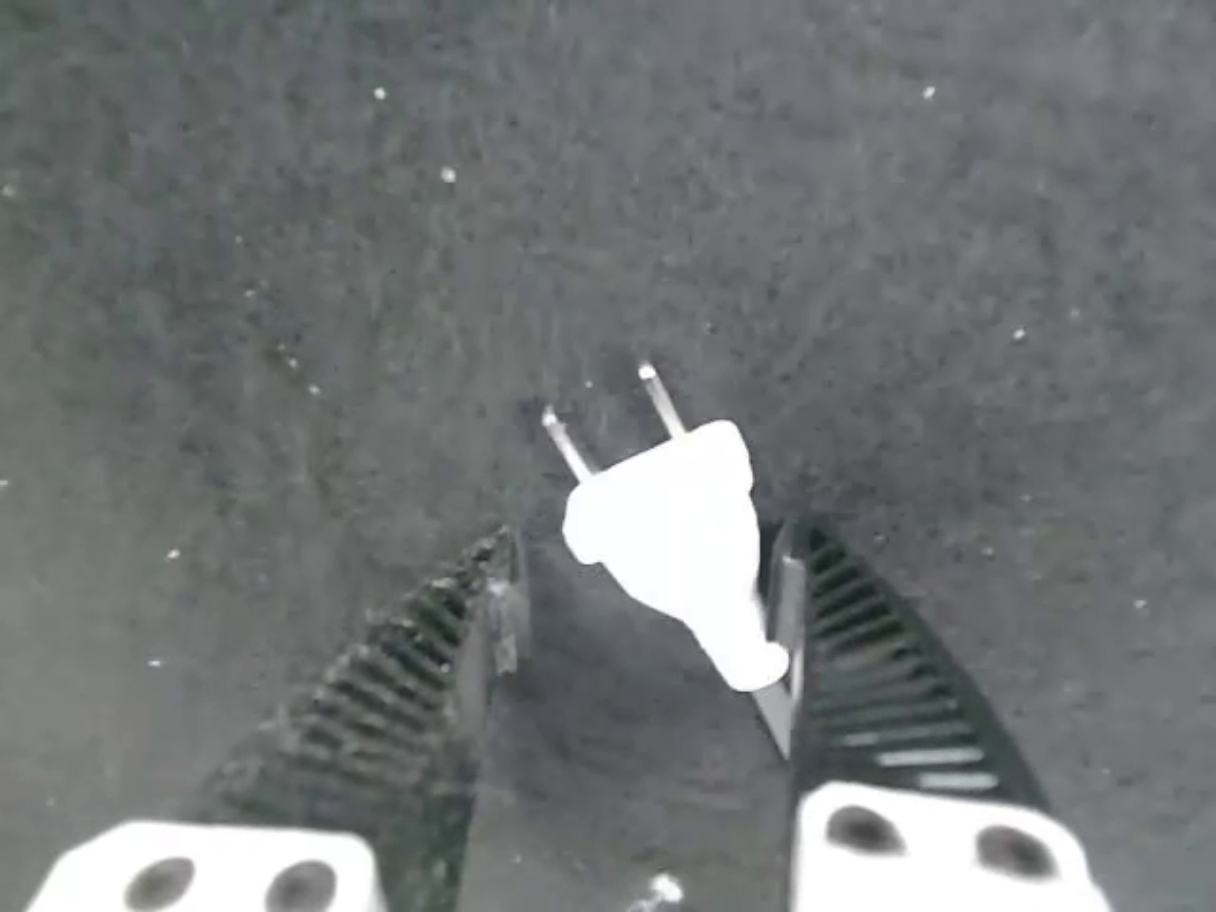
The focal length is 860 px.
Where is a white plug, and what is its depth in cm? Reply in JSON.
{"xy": [665, 517], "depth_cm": 11.6}
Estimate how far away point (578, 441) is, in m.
0.113
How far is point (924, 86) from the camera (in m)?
0.091
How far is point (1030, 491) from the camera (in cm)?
11.2
